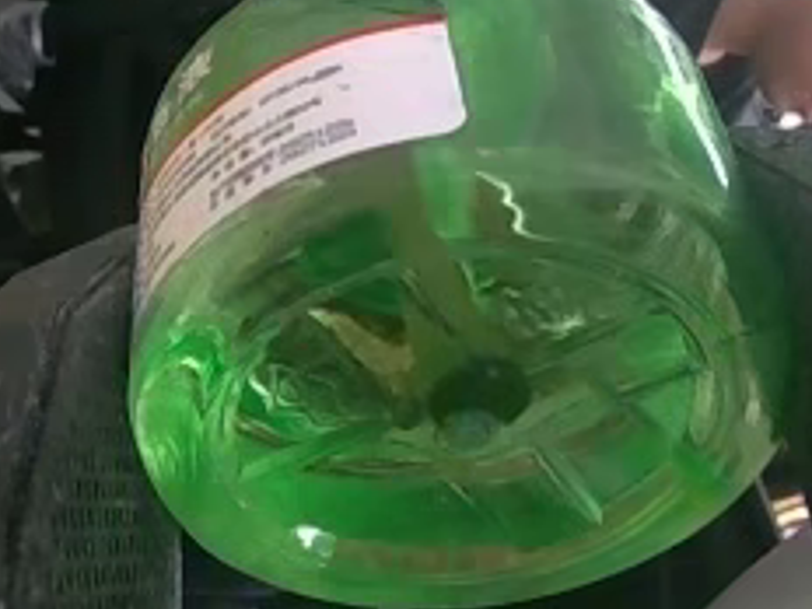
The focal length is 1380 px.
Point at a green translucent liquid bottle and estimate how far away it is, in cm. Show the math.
Pixel: (463, 330)
Opposite edges: (143, 237), (775, 272)
Apparent size = sqrt((775 - 143)**2 + (272 - 237)**2) = 633 px
Actual size ~ 4.0 cm
Depth = focal length * actual size / apparent size = 1380 * 4.0 / 633 = 8.7 cm
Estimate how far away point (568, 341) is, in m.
0.087
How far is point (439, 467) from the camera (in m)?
0.093
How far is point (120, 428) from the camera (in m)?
0.086
